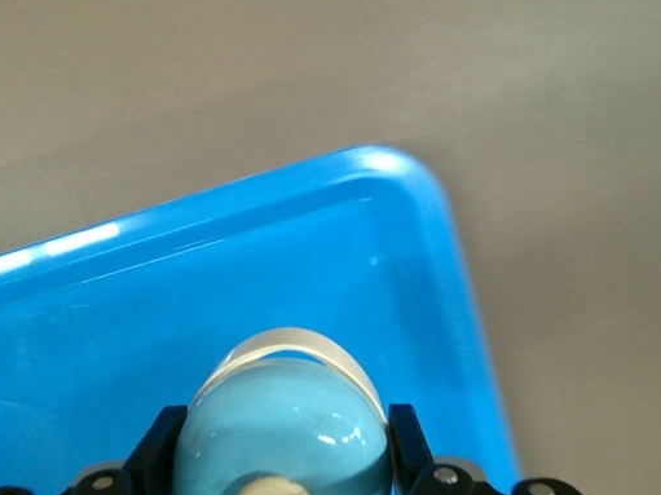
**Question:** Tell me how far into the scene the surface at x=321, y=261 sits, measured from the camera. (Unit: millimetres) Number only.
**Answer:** 256

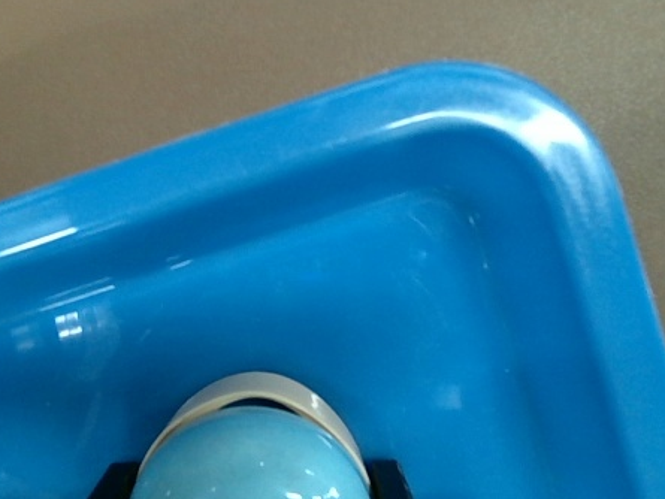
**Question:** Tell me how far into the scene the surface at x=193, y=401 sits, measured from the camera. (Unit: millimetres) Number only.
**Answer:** 147

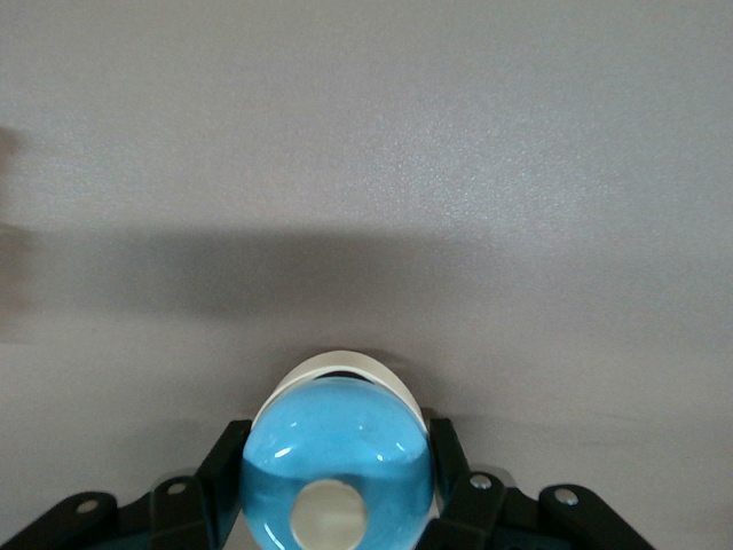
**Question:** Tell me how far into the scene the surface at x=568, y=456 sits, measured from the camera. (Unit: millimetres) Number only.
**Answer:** 161

